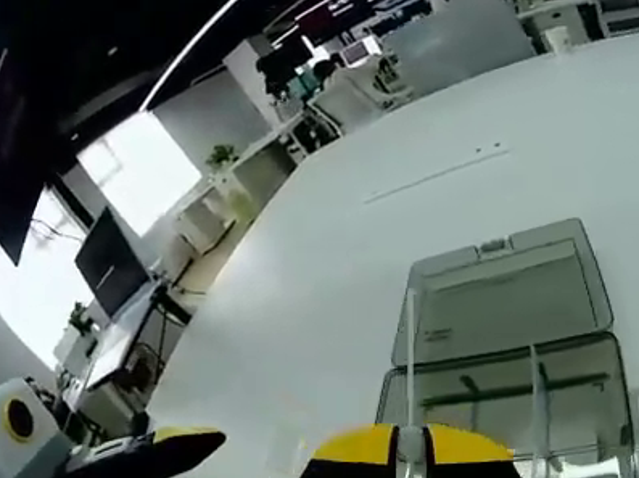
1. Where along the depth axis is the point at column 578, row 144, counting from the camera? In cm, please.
35.9 cm.
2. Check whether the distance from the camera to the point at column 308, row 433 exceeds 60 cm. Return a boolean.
False
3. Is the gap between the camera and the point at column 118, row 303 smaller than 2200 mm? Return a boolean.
True
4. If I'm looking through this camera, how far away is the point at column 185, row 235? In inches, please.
196.4 in.
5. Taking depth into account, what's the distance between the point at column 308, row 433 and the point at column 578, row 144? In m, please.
0.498 m.
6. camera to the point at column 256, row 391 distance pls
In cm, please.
40.6 cm.
